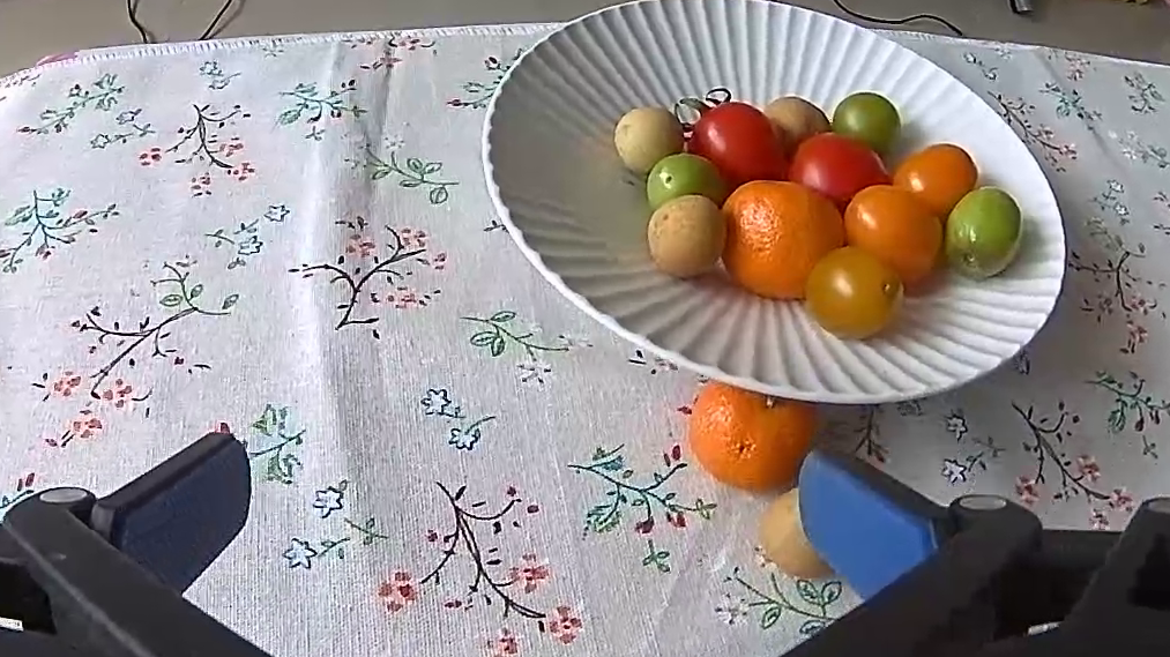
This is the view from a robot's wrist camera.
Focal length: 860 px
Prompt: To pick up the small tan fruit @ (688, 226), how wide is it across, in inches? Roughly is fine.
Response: The small tan fruit @ (688, 226) is roughly 1 in across.

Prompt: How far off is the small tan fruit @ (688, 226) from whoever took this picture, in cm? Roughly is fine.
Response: The z-distance from the camera to the small tan fruit @ (688, 226) is 26 cm.

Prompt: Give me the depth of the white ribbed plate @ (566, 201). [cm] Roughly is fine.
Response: The white ribbed plate @ (566, 201) has a depth from the camera of 28 cm.

